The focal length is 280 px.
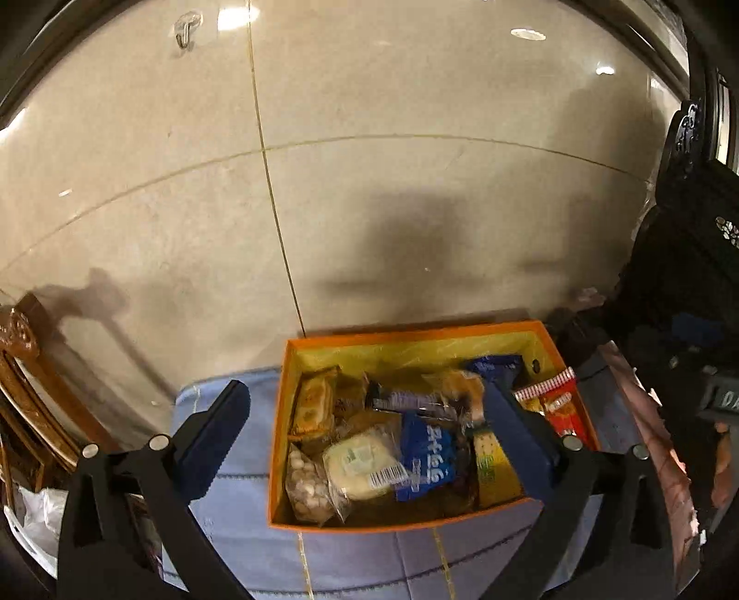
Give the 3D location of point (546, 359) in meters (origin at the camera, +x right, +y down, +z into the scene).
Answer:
(0.239, 0.075, 0.323)

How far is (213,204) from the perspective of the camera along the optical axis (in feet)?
0.723

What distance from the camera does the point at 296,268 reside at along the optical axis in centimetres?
28.8

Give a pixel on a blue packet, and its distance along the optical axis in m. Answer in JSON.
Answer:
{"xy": [427, 457], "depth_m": 0.255}

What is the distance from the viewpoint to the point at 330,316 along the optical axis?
1.124ft

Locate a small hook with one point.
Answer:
(187, 27)

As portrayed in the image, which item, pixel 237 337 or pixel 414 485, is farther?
pixel 237 337

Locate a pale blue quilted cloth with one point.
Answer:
[369, 562]

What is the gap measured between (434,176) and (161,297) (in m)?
0.327

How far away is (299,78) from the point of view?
16.4 cm

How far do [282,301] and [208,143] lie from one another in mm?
188

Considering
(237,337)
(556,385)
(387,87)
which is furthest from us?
(237,337)

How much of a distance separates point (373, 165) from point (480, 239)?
6.05 inches

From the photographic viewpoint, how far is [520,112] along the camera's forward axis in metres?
0.204

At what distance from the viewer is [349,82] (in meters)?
0.174

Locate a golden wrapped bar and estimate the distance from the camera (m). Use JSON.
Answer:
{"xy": [313, 403], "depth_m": 0.300}

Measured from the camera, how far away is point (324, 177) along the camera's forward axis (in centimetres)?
22.9

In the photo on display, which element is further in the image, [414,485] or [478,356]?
[478,356]

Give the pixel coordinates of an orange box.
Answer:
(277, 438)

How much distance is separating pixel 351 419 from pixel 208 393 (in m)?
0.226

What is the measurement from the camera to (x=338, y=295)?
323 mm

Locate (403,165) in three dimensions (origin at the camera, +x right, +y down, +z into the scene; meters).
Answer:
(0.032, -0.124, 0.234)
